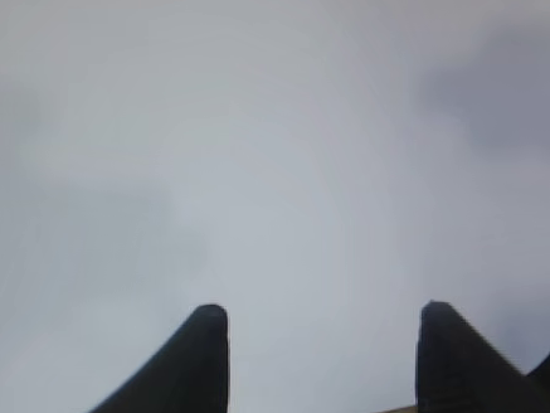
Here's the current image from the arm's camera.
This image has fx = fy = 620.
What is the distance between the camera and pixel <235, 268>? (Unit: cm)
35.6 centimetres

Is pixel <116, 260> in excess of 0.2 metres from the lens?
yep

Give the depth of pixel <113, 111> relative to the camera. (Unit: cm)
37.4 centimetres

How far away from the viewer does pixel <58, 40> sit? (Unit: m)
0.382 metres

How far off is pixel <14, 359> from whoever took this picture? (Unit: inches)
14.8 inches

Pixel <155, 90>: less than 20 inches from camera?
yep

